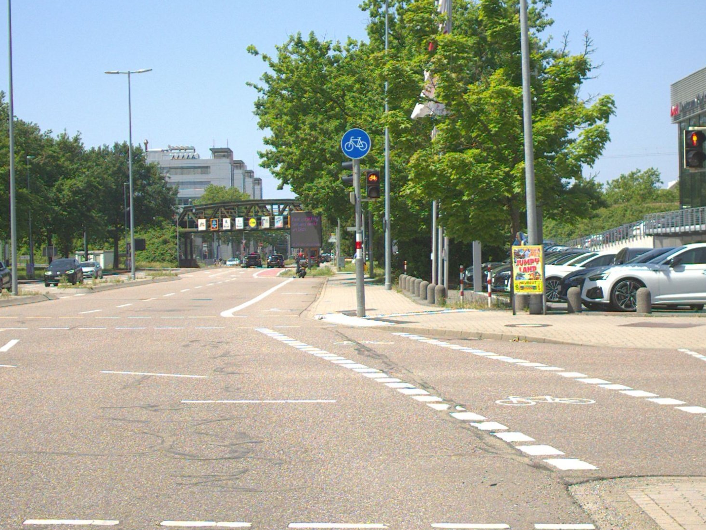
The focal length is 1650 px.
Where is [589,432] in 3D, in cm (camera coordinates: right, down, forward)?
(181, 127, 1265)

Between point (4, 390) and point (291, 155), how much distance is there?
202 ft

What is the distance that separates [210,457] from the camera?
11.4m

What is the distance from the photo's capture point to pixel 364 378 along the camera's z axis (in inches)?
692

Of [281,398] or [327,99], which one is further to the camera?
[327,99]

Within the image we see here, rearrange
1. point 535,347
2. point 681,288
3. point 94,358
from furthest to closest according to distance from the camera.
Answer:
point 681,288, point 535,347, point 94,358

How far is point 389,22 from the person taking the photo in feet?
216

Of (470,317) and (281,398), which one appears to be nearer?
(281,398)

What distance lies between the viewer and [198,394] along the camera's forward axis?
15.8m

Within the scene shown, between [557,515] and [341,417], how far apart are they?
16.1ft

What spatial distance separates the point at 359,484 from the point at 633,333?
15.3 meters

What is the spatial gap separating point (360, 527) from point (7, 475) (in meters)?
2.91

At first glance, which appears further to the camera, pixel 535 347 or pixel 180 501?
pixel 535 347

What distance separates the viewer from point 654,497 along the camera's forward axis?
31.3 feet

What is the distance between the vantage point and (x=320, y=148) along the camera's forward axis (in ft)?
219

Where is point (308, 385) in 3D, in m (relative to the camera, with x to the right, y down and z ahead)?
(-0.45, 1.22, 16.82)

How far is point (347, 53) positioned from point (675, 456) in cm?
5529

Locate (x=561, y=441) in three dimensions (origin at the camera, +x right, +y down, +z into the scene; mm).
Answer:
(1534, 1285, 12117)

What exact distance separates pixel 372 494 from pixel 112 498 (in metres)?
1.51

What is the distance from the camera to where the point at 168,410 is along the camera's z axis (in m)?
14.3

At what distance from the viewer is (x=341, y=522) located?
28.7ft

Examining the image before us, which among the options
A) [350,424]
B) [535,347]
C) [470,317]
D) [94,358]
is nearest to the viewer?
[350,424]

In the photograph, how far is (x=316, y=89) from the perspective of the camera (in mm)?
67862
